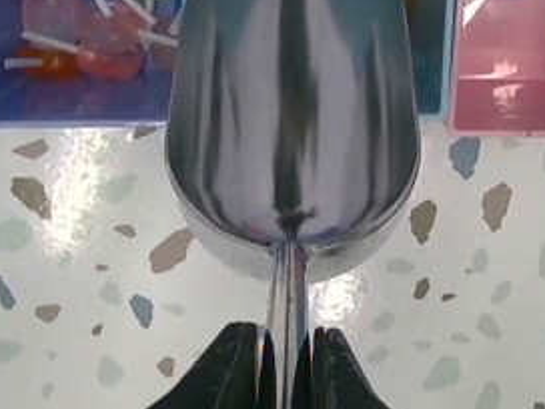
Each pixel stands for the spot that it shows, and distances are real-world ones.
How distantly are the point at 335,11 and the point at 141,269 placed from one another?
0.651 feet

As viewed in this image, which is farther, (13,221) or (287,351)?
(13,221)

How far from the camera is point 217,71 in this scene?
0.156 meters

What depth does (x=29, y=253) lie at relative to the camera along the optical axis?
0.328 metres

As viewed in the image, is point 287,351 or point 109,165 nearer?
point 287,351

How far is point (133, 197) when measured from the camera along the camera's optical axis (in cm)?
31.8

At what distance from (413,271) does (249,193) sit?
19.3 centimetres

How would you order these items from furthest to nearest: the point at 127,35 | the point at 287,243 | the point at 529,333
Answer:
1. the point at 529,333
2. the point at 127,35
3. the point at 287,243

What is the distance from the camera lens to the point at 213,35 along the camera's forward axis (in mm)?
159

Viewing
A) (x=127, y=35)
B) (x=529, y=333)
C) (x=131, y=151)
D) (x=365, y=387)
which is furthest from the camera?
(x=529, y=333)

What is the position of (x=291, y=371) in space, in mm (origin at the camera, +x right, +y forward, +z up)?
(3, 119, -25)

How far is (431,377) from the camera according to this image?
34.9 cm

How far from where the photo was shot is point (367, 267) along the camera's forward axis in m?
0.329

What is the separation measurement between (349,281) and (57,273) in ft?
0.401

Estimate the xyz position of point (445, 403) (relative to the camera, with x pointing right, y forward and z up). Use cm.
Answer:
(8.0, 35.4, -9.2)

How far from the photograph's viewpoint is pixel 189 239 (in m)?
0.325

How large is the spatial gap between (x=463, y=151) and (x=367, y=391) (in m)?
0.221

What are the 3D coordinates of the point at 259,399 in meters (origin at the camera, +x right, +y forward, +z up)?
(-0.002, 0.118, -0.029)

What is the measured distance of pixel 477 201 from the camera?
318 mm

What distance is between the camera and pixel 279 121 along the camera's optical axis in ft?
0.492

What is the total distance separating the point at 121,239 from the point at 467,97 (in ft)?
0.494

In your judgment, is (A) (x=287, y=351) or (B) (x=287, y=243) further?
(B) (x=287, y=243)

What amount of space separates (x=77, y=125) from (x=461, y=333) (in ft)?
0.639
